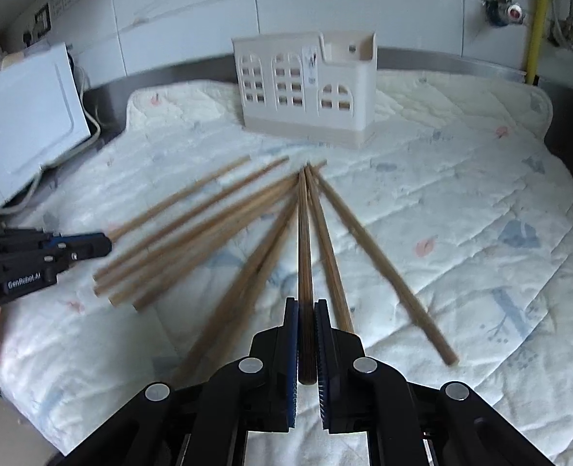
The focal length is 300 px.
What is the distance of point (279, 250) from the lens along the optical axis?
0.734 feet

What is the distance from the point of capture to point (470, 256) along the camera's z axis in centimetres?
19.5

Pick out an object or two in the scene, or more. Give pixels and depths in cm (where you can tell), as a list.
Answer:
- holder (307, 91): 33.6 cm
- white appliance (20, 120)

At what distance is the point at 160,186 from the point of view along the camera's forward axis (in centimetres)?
32.7

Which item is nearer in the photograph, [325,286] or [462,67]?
[325,286]

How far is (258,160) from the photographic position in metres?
0.349

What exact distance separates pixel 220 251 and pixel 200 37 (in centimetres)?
44.3

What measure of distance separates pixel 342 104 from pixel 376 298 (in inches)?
9.56

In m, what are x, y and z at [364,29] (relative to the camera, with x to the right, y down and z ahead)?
(0.117, -0.316, 0.375)

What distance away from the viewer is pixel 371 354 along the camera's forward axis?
0.152 m

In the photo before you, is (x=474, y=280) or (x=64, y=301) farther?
(x=64, y=301)

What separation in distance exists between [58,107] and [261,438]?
27.33 inches

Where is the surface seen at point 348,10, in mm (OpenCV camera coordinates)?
(91, -342, 363)

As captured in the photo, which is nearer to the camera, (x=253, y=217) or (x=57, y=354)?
(x=57, y=354)

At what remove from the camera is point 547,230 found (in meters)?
0.200

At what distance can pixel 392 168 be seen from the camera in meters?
0.306

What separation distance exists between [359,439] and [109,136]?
0.732 metres

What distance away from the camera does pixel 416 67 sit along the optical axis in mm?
373
